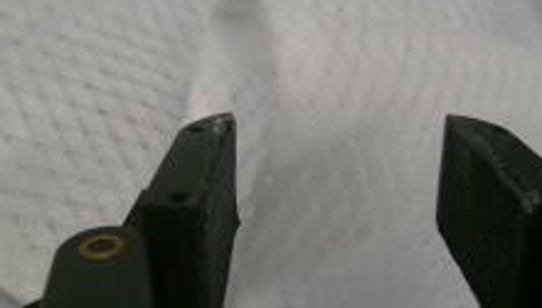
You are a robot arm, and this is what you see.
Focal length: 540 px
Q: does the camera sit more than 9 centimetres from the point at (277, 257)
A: Yes
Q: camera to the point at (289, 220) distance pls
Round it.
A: The depth is 14 centimetres.
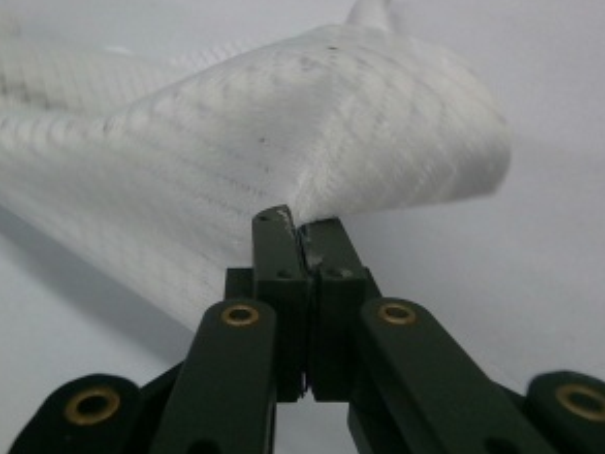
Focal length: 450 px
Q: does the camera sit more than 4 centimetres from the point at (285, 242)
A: Yes
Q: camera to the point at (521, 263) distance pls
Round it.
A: The depth is 17 centimetres.
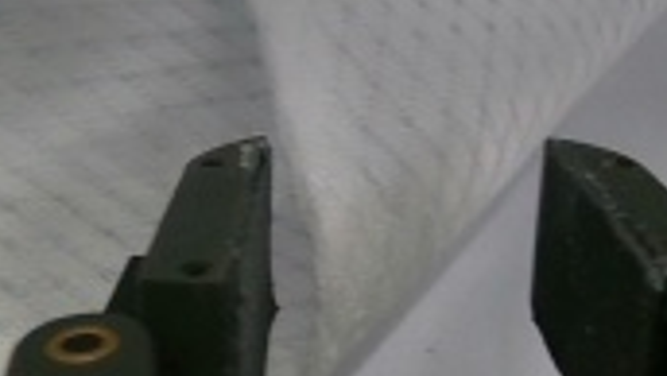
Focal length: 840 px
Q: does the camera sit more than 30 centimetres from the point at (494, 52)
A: No
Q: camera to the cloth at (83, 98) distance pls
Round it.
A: The depth is 12 centimetres.
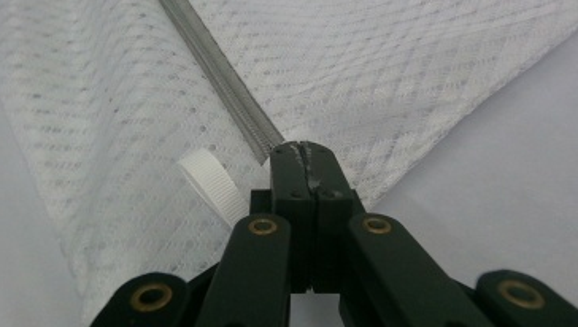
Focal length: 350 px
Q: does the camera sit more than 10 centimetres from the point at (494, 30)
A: Yes
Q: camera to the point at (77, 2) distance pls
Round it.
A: The depth is 16 centimetres.
